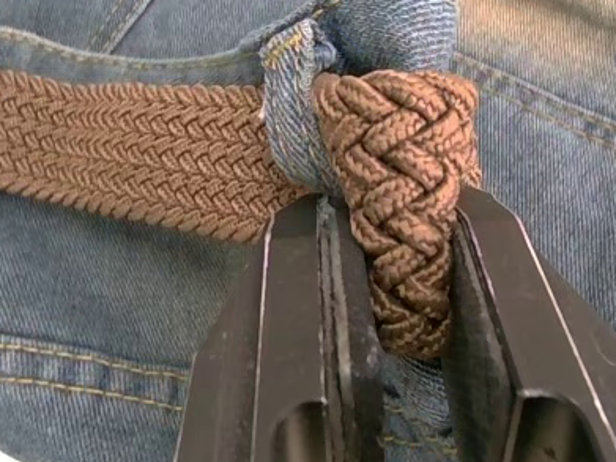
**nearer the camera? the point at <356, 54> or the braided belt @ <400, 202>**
Going with the braided belt @ <400, 202>.

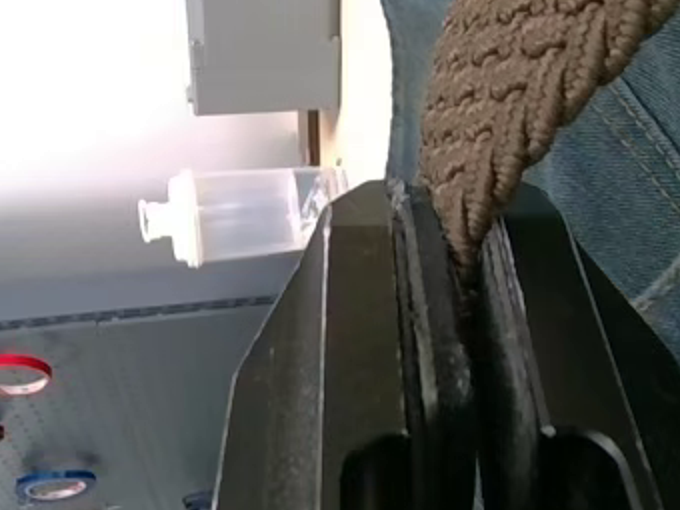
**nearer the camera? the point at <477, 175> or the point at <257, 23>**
Going with the point at <477, 175>.

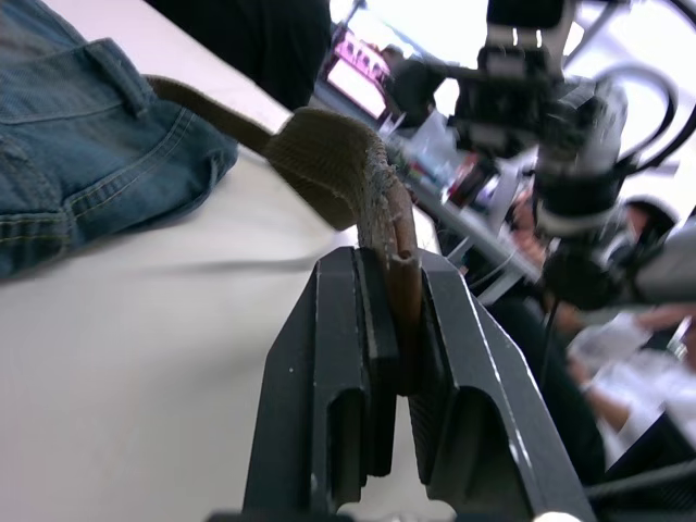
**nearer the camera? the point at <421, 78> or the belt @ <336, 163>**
Going with the belt @ <336, 163>.

